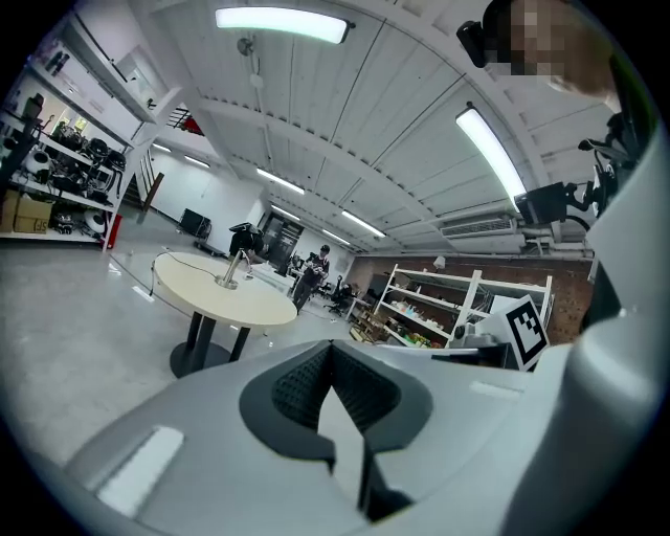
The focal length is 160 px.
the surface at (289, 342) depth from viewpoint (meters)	2.08
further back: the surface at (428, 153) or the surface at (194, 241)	surface at (194, 241)
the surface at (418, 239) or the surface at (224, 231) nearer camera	surface at (418, 239)
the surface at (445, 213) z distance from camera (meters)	2.41
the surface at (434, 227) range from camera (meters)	2.67
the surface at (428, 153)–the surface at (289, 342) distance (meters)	3.14
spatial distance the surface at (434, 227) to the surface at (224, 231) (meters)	5.77
